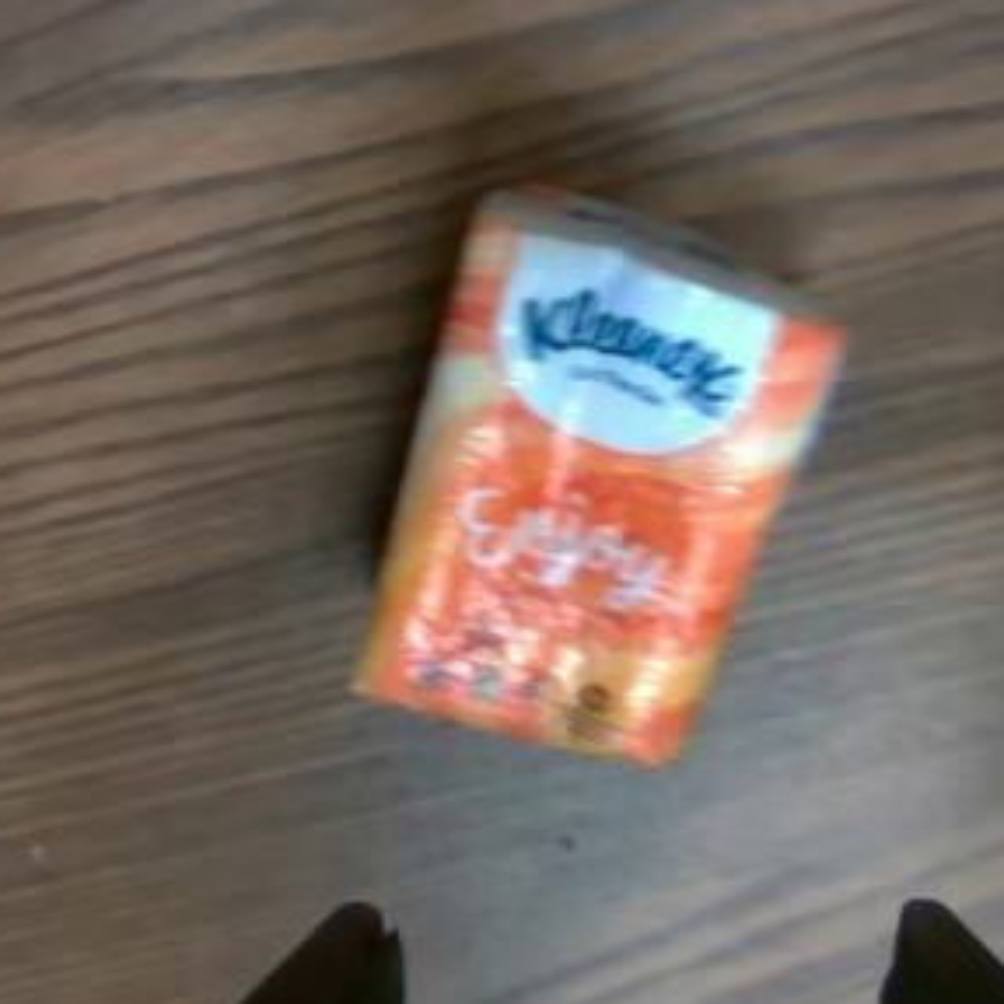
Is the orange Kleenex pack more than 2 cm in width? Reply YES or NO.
YES.
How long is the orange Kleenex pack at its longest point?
Around 7.8 cm, longest side.
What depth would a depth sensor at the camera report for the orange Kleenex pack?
The depth is 14.8 cm.
